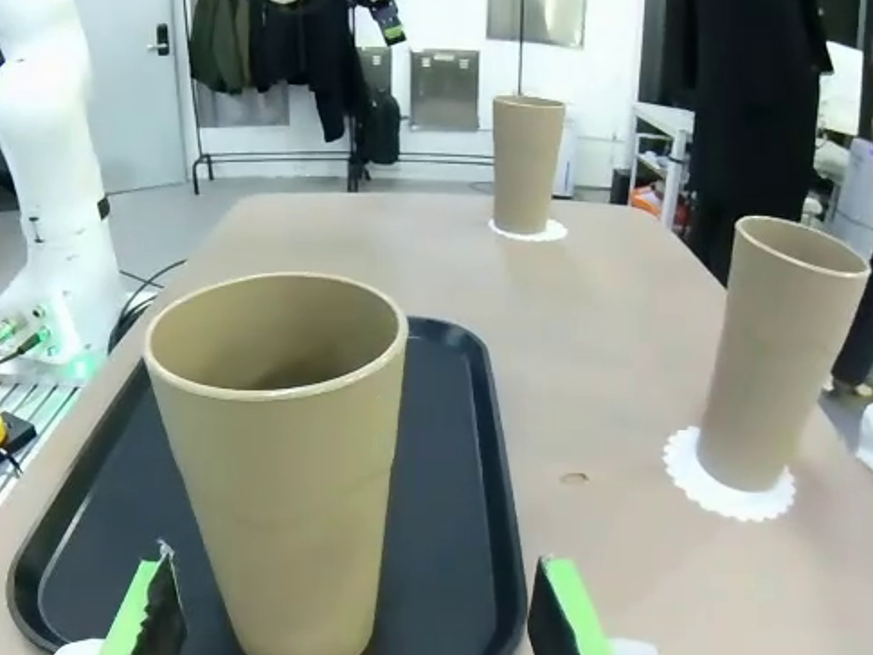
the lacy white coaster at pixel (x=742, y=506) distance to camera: 34.8 cm
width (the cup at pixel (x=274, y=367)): 7.3 cm
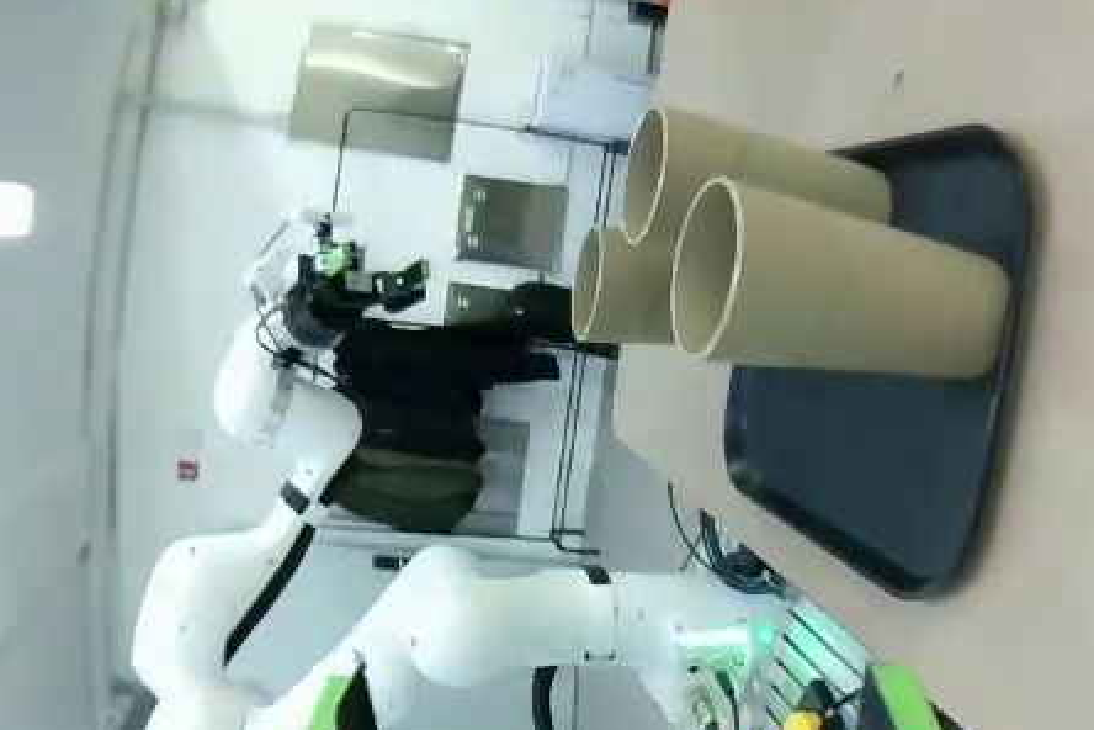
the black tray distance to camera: 53.4 cm
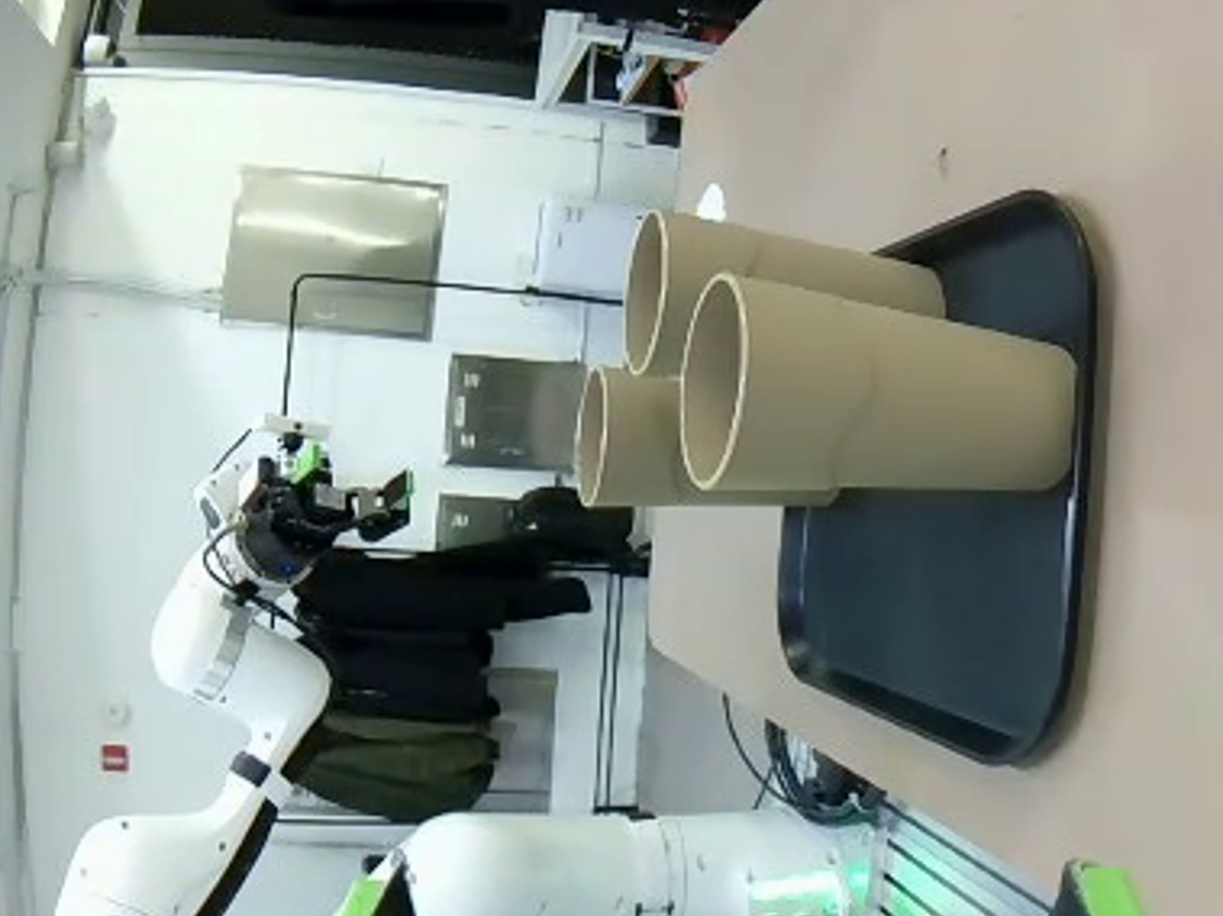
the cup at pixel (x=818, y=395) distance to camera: 43.5 cm
